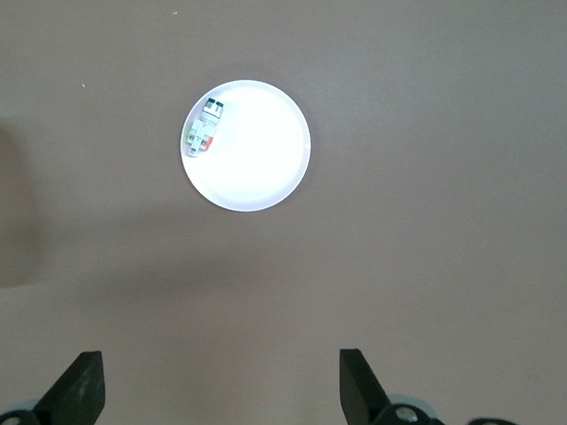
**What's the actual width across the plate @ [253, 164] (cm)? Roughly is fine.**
around 18 cm

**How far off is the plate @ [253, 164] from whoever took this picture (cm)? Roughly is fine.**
around 59 cm

